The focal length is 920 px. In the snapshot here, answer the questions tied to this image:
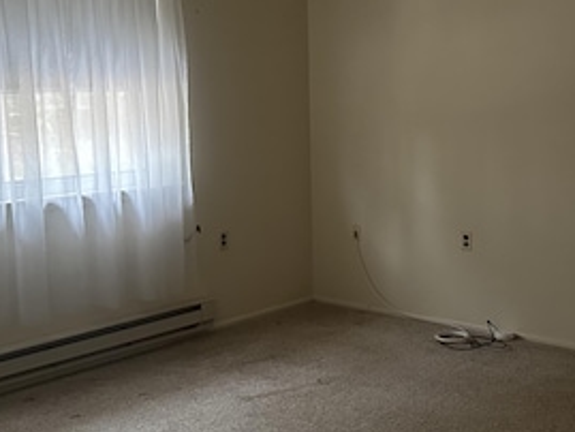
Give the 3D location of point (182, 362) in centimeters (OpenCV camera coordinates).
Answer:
(-55, 78, 496)

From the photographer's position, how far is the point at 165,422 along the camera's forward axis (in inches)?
160

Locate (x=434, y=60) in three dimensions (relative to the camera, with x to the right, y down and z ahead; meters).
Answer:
(0.87, -0.91, 5.37)

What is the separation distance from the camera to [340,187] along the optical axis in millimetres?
5995

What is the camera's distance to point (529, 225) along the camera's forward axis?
5.07 metres

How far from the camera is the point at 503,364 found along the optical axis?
4.73 meters

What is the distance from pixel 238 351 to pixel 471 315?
140 centimetres

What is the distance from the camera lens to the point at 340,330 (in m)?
5.50

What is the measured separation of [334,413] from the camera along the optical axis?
4.11m

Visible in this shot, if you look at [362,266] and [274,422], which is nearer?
[274,422]

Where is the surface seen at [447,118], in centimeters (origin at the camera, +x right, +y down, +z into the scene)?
(94, -57, 535)

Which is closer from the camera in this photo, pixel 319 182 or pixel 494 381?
pixel 494 381

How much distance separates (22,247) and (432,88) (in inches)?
97.2

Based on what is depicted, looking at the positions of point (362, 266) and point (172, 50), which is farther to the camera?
point (362, 266)

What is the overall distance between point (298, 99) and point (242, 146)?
590 mm

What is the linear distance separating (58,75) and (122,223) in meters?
0.84

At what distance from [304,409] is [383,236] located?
1870 millimetres

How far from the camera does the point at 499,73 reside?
200 inches

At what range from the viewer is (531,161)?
501cm

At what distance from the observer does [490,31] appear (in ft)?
16.7

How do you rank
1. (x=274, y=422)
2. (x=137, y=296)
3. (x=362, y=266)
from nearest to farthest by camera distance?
(x=274, y=422) < (x=137, y=296) < (x=362, y=266)

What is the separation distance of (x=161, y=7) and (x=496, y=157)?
6.65 ft

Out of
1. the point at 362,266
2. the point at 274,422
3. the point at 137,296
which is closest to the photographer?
the point at 274,422
